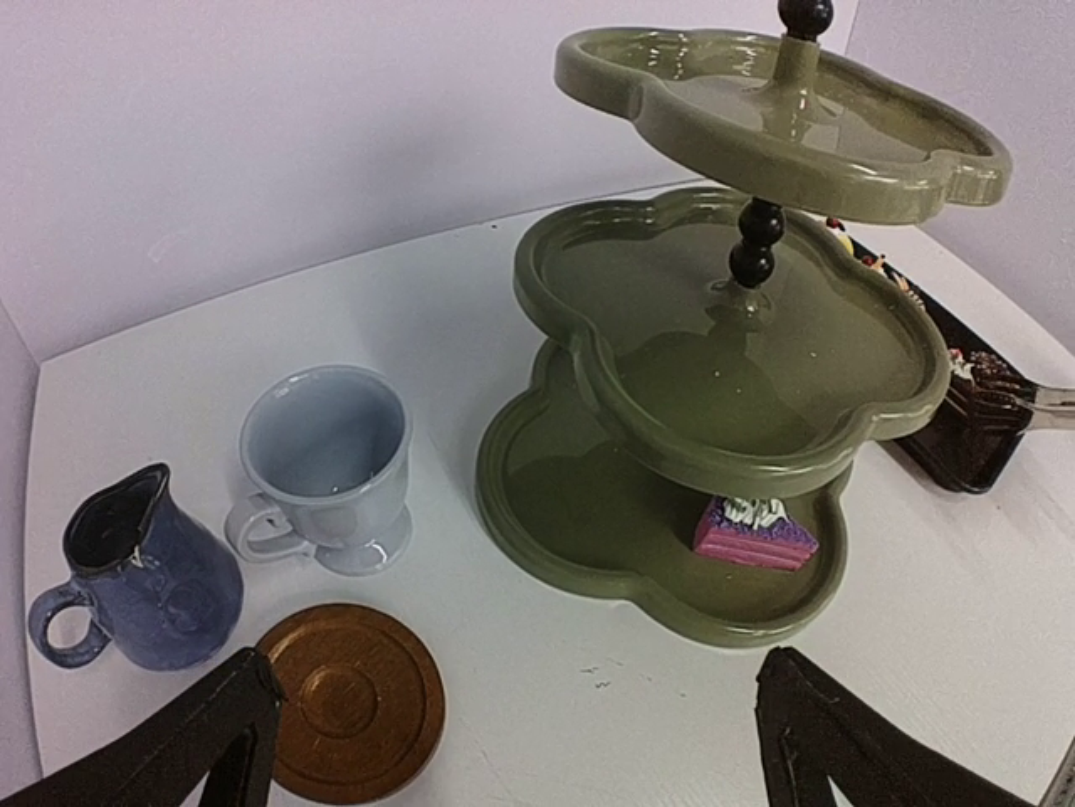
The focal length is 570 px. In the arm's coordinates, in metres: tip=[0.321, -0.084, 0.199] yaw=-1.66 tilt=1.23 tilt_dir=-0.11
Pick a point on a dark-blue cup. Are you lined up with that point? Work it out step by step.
Dark-blue cup: pixel (158, 584)
Spot straight below the gripper: (498, 790)
Gap right in the picture ≈ -0.172 m
Gap up in the picture ≈ 0.069 m
Picture right, in the arm's axes = (cos(yaw), sin(yaw)) = (cos(-1.66), sin(-1.66)) = (-0.089, -0.996)
Picture up, in the arm's axes = (-sin(yaw), cos(yaw)) = (0.996, -0.089)
Move = gap right × picture right + gap up × picture up = -0.172 × (-0.089, -0.996) + 0.069 × (0.996, -0.089) = (0.084, 0.165) m
New position = tip + move = (0.321, -0.084) + (0.084, 0.165) = (0.405, 0.081) m
Distance to move = √(0.084² + 0.165²) = 0.185 m
Lined up (within 0.02 m)? 0.185 ≥ 0.02, so no
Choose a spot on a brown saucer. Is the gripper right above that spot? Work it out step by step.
Brown saucer: pixel (363, 706)
Spot straight below the gripper: (498, 790)
Gap right in the picture ≈ -0.070 m
Gap up in the picture ≈ 0.038 m
Picture right, in the arm's axes = (cos(yaw), sin(yaw)) = (cos(-1.66), sin(-1.66)) = (-0.089, -0.996)
Picture up, in the arm's axes = (-sin(yaw), cos(yaw)) = (0.996, -0.089)
Move = gap right × picture right + gap up × picture up = -0.070 × (-0.089, -0.996) + 0.038 × (0.996, -0.089) = (0.044, 0.066) m
New position = tip + move = (0.321, -0.084) + (0.044, 0.066) = (0.365, -0.018) m
Distance to move = √(0.044² + 0.066²) = 0.079 m
Lined up (within 0.02 m)? 0.079 ≥ 0.02, so no
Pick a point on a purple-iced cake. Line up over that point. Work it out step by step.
Purple-iced cake: pixel (741, 530)
Spot straight below the gripper: (498, 790)
Gap right in the picture ≈ 0.136 m
Gap up in the picture ≈ 0.134 m
Picture right, in the arm's axes = (cos(yaw), sin(yaw)) = (cos(-1.66), sin(-1.66)) = (-0.089, -0.996)
Picture up, in the arm's axes = (-sin(yaw), cos(yaw)) = (0.996, -0.089)
Move = gap right × picture right + gap up × picture up = 0.136 × (-0.089, -0.996) + 0.134 × (0.996, -0.089) = (0.121, -0.147) m
New position = tip + move = (0.321, -0.084) + (0.121, -0.147) = (0.442, -0.231) m
Distance to move = √(0.121² + (-0.147)²) = 0.190 m
Lined up already (within 0.02 m)? 0.190 ≥ 0.02, so no
